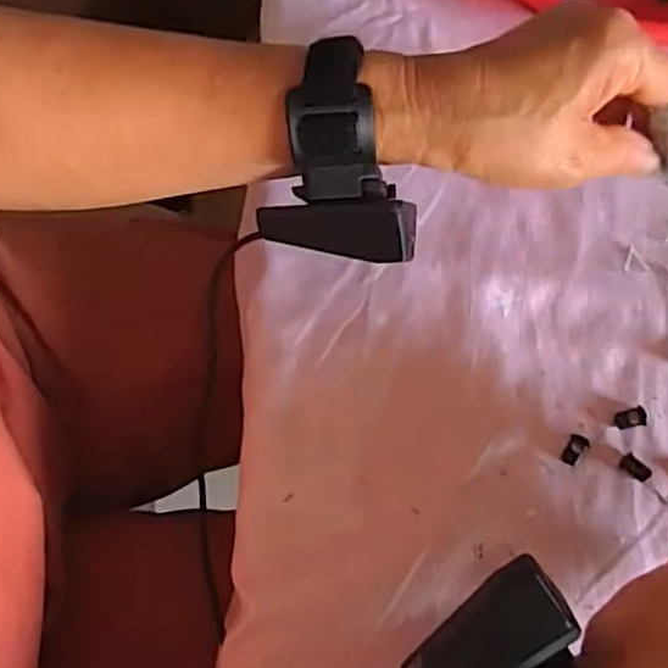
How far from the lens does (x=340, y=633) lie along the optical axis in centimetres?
31.5

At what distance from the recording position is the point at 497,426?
1.128ft

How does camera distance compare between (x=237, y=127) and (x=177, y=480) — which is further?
(x=177, y=480)

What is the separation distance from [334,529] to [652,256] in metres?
0.21

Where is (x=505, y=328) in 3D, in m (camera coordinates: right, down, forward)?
(0.085, -0.002, 0.365)

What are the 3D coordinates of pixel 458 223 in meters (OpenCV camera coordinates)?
(0.065, -0.057, 0.386)

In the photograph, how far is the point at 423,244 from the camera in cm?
38.2

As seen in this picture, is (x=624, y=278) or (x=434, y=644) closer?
(x=434, y=644)

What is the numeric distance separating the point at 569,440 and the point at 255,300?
16.8 centimetres

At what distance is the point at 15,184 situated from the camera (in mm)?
328

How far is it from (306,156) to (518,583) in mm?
192

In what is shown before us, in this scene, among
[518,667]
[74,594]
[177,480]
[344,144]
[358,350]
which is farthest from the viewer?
[177,480]

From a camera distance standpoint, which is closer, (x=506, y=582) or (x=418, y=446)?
(x=506, y=582)

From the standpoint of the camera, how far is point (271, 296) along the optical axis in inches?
14.79

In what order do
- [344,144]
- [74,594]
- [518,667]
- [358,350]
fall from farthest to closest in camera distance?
[74,594] → [358,350] → [344,144] → [518,667]

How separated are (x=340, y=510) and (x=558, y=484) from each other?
0.10m

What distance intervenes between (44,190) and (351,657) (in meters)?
0.25

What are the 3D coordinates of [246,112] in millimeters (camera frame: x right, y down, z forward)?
(-35, -90, 307)

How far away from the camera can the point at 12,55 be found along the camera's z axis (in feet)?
0.97

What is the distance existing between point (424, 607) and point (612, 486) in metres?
0.10

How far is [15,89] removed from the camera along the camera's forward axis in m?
0.30

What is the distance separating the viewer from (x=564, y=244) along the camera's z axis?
0.38m

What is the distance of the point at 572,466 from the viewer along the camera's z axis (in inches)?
13.39
